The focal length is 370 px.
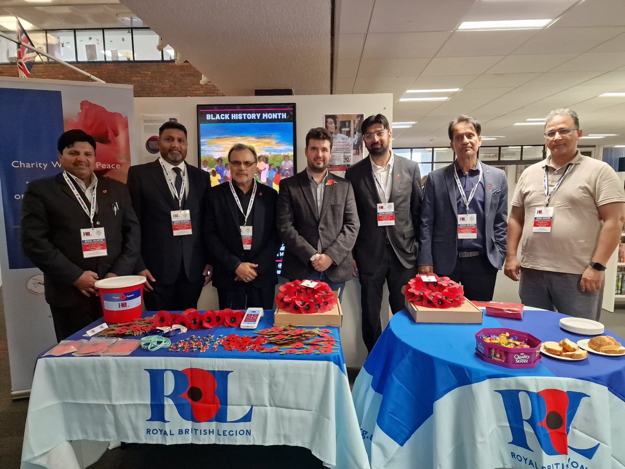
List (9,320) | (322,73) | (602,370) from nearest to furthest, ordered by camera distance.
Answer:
1. (602,370)
2. (9,320)
3. (322,73)

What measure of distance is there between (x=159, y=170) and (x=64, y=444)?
65.2 inches

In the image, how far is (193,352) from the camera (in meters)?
1.52

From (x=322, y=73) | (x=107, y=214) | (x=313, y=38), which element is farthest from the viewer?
(x=322, y=73)

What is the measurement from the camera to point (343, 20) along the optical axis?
130 inches

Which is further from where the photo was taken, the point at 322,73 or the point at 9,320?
the point at 322,73

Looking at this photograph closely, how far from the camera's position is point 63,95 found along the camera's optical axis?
106 inches

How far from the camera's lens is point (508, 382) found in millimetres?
1257

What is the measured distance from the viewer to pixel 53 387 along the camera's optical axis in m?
1.52

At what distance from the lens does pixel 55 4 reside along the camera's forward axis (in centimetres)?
727

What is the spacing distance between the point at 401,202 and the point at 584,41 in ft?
11.0

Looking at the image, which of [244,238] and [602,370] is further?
[244,238]

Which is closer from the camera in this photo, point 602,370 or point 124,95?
point 602,370

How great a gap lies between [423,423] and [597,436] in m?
0.55

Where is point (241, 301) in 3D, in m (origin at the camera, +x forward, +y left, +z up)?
(2.51, 0.48, -0.46)

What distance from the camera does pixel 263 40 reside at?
123 inches

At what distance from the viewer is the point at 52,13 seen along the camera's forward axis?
25.2ft

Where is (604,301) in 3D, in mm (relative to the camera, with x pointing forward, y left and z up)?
(4668, -3727, -860)

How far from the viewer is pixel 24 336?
8.97 ft

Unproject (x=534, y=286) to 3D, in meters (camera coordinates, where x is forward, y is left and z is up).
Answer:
(2.40, -1.45, -0.34)

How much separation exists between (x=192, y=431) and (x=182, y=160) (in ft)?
5.78

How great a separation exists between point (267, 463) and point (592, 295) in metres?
2.13

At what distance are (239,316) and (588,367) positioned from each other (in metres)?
1.46
